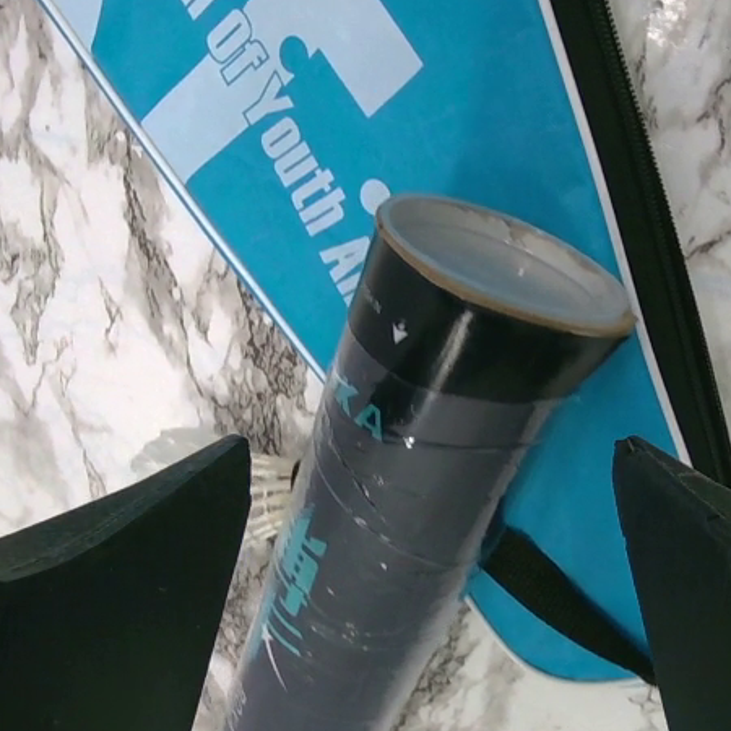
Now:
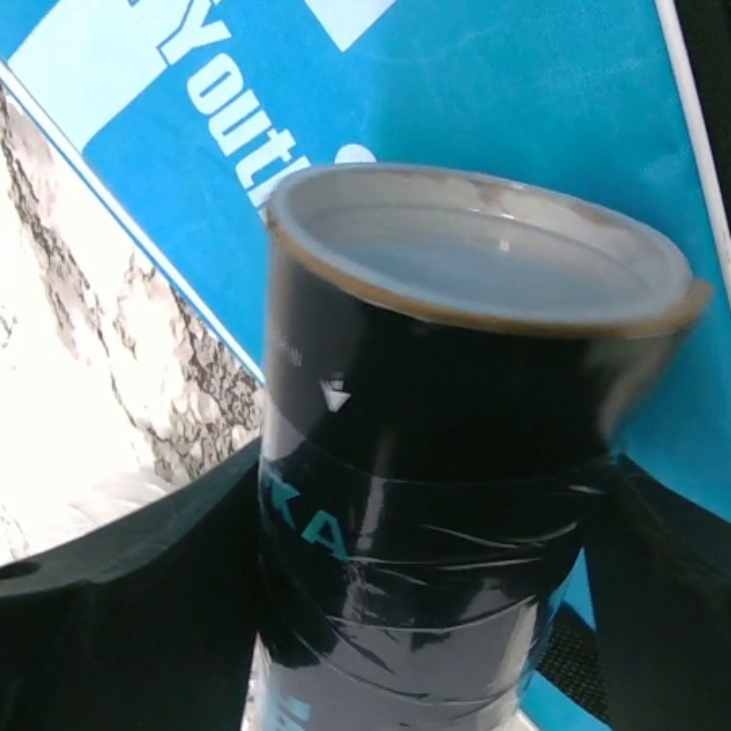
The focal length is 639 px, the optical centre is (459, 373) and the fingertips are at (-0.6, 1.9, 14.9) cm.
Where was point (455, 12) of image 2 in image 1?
[441, 93]
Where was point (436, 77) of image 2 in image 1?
[429, 133]
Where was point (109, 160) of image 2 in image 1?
[204, 188]
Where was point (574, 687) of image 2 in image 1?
[526, 596]
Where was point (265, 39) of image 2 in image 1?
[316, 108]
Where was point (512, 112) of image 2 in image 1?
[479, 158]
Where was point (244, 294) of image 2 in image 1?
[294, 289]
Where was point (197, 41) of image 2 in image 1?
[270, 109]
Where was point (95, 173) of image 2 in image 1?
[192, 197]
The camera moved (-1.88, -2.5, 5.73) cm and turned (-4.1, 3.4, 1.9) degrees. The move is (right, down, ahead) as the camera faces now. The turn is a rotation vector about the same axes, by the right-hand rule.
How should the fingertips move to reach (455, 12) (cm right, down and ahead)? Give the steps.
Match in image 1: (441, 93)
Lens distortion: small
Without the rotation = (441, 93) rotated by (4.1, -3.4, -1.9) degrees = (391, 37)
Parallax in x = 391 - 455 = -64 px
Pixels from centre = 391 - 459 = -68 px
Depth = (focal length * move right - pixels from centre * move ahead) / parallax = (639 * (-1.88) - (-68) * 5.73) / (-64) = (-1201.32 - (-389.64)) / (-64) = -811.68 / (-64) = 12.7 cm
Right of the camera = (x - centre x) * depth / focal length = (455 - 459) * 12.7 / 639 = -0.1 cm
Down from the camera = (y - centre y) * depth / focal length = (12 - 373) * 12.7 / 639 = -7.2 cm
Offset = (right, down, depth) - fingertips = (-0.1, -7.2, 12.7) - (-0.6, 1.9, 14.9) = (0.5, -9.1, -2.2) cm
If I closed now, would that point be between the fingertips? no
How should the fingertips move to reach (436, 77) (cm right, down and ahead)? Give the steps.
Match in image 1: (429, 133)
Lens distortion: small
Without the rotation = (429, 133) rotated by (4.1, -3.4, -1.9) degrees = (380, 80)
Parallax in x = 380 - 436 = -56 px
Pixels from centre = 380 - 459 = -79 px
Depth = (focal length * move right - pixels from centre * move ahead) / parallax = (639 * (-1.88) - (-79) * 5.73) / (-56) = (-1201.32 - (-452.67)) / (-56) = -748.65 / (-56) = 13.4 cm
Right of the camera = (x - centre x) * depth / focal length = (436 - 459) * 13.4 / 639 = -0.5 cm
Down from the camera = (y - centre y) * depth / focal length = (77 - 373) * 13.4 / 639 = -6.2 cm
Offset = (right, down, depth) - fingertips = (-0.5, -6.2, 13.4) - (-0.6, 1.9, 14.9) = (0.1, -8.1, -1.5) cm
If I closed now, would that point be between the fingertips? no
